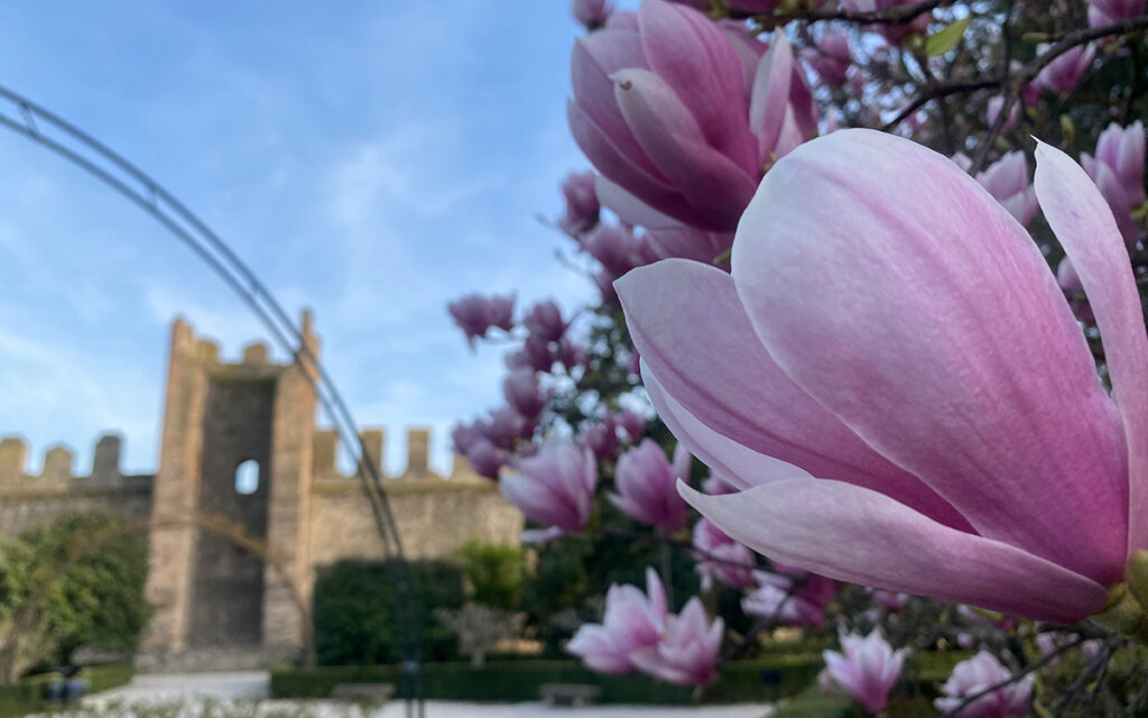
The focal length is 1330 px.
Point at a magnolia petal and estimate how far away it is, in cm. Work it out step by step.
Location: (936, 340)
Opposite edges: (780, 160), (1121, 574)
Apparent size = sqrt((1121 - 780)^2 + (574 - 160)^2) = 536 px
Real size: about 9.0 cm
Depth = focal length * real size / apparent size = 1330 * 9.0 / 536 = 22.3 cm
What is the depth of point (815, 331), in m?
0.223
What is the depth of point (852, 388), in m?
0.223
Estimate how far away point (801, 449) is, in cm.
22.4
